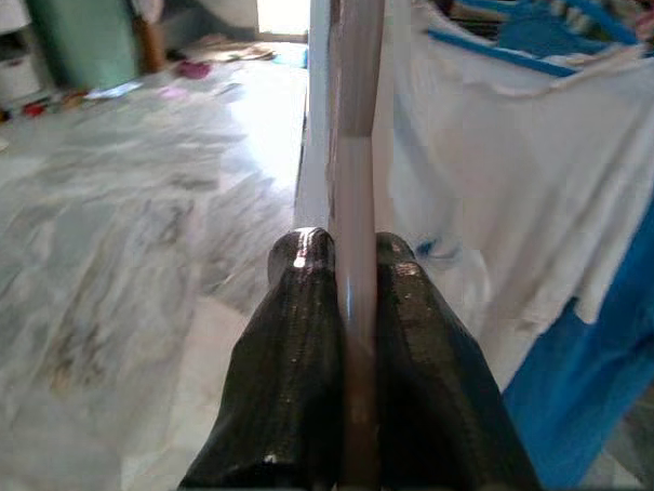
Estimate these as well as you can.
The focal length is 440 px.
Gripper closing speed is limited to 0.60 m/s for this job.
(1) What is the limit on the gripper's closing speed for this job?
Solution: 0.60 m/s
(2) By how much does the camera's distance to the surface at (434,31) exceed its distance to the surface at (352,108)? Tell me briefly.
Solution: The surface at (434,31) sits 16.3 in further back.
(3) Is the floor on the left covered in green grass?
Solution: No, it isn't.
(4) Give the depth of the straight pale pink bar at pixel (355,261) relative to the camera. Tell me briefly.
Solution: Roughly 2.8 in from the viewpoint.
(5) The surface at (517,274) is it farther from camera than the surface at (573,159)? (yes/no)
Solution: Yes.
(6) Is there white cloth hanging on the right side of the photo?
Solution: Yes, there is.
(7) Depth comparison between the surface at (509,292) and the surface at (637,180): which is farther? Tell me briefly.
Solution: The surface at (509,292) is further.
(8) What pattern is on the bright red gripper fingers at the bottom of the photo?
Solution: The gripper fingers are black, not bright red.
